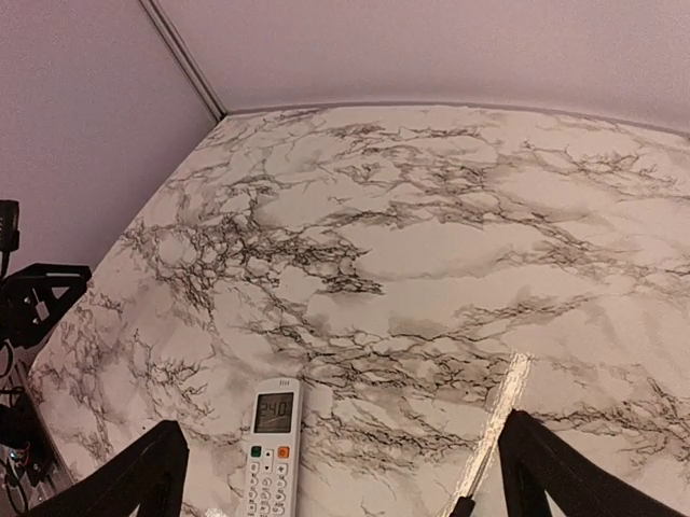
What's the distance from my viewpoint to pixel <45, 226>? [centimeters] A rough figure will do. The depth is 57 cm.
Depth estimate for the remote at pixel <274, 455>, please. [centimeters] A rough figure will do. 27 cm.
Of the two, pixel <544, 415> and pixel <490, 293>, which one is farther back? pixel <490, 293>
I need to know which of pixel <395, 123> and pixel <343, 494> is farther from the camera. Farther: pixel <395, 123>
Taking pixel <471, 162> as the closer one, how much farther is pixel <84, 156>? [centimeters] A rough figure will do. Approximately 20 cm.
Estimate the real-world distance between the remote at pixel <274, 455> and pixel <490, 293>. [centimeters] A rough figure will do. 23 cm
